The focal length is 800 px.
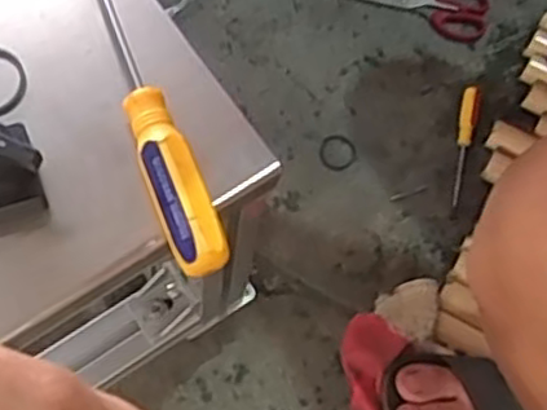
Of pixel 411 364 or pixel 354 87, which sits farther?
pixel 354 87

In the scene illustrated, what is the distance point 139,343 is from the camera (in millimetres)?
542

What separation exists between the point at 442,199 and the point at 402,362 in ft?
0.63

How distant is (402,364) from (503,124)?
26.9cm

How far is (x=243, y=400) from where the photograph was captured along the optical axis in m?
0.68

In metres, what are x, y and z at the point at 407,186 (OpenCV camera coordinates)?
(0.126, -0.017, 0.764)

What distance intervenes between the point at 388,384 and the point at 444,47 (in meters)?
0.37

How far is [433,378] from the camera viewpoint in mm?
621

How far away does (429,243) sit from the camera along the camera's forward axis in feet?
2.43

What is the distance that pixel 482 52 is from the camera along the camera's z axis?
0.83 m

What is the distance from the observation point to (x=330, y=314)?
27.96 inches

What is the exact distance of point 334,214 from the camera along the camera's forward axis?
0.75 metres

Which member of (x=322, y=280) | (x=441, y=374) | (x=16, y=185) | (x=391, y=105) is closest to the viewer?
(x=16, y=185)

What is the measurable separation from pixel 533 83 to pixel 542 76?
0.41 inches

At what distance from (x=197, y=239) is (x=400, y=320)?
36.1 cm

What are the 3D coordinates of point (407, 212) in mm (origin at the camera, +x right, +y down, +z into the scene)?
(125, 7, 753)

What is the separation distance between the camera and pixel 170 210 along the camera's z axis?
329 millimetres

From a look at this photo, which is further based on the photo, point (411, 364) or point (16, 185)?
point (411, 364)

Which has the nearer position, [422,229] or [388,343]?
[388,343]

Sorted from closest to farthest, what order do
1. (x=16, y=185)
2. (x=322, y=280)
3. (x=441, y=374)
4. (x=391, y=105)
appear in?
(x=16, y=185), (x=441, y=374), (x=322, y=280), (x=391, y=105)

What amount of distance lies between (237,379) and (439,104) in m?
0.34

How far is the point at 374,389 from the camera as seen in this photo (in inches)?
24.38

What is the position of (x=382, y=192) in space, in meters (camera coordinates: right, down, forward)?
(0.102, -0.012, 0.761)
